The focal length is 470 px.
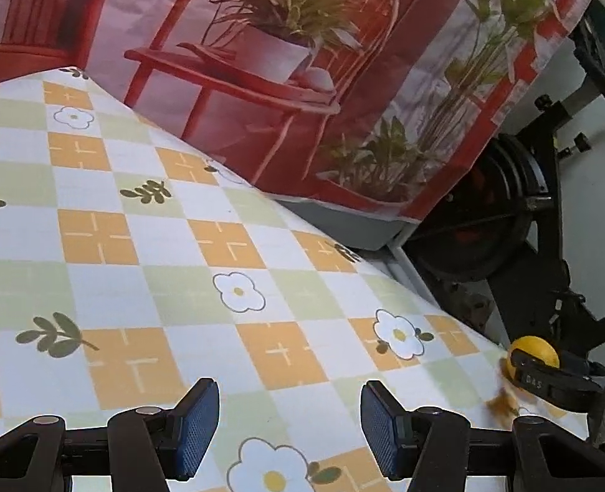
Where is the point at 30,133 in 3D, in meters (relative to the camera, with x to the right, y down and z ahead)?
(-0.240, -0.105, 0.358)

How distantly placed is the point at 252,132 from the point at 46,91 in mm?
515

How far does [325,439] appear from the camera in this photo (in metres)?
0.284

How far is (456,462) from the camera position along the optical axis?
0.076m

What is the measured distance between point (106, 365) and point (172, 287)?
0.277ft

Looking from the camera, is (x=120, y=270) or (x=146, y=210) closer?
(x=120, y=270)

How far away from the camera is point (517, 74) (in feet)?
3.501

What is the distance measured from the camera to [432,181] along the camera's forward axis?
1.248 metres

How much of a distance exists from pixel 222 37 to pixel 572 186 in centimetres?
120.3

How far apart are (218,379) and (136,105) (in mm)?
632

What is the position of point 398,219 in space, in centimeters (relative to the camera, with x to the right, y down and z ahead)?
(27.5, -7.7, 132.1)

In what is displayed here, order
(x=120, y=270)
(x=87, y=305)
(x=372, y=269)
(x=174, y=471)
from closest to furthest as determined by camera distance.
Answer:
1. (x=174, y=471)
2. (x=87, y=305)
3. (x=120, y=270)
4. (x=372, y=269)

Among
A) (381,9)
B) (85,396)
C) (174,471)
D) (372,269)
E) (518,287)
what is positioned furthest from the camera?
(518,287)

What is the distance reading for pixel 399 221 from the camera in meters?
1.329

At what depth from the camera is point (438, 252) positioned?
4.689 feet

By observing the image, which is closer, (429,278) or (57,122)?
(57,122)

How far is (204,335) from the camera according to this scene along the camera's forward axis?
30.0 centimetres

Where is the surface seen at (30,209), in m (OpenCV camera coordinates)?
(-0.196, -0.030, 0.298)

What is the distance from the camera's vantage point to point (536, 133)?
119.4 centimetres

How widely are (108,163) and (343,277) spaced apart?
23.9 centimetres

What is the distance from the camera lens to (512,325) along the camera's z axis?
122.8cm

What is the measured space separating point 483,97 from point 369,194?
394 millimetres

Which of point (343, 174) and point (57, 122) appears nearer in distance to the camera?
point (57, 122)
